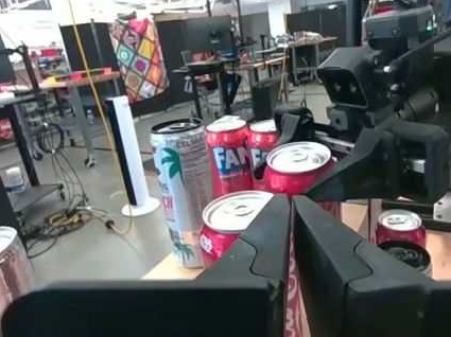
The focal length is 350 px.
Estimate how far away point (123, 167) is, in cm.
261.1
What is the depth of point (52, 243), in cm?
242.7
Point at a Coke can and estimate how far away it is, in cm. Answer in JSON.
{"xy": [228, 214], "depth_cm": 22.8}
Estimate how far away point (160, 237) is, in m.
2.341
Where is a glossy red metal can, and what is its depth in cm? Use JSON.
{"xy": [263, 136], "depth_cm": 42.0}
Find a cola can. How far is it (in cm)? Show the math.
Location: (400, 224)
Edges: (377, 225), (425, 229)
Apparent span = sqrt((425 - 377)^2 + (229 - 225)^2) = 48 px
Real span: about 5.9 cm
Distance = focal length * real span / apparent span = 350 * 5.9 / 48 = 43.0 cm
